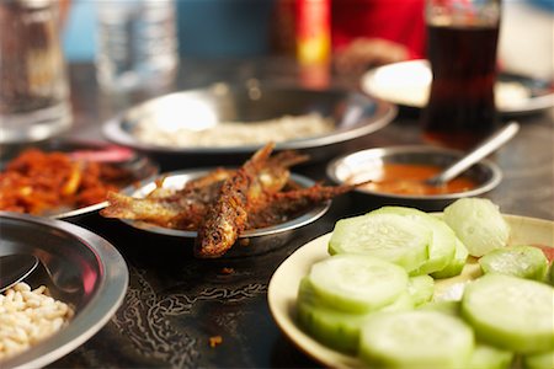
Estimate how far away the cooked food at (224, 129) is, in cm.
82.4
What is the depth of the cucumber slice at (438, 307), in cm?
40.9
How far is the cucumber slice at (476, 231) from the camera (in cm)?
52.0
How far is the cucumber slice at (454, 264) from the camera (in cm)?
49.2
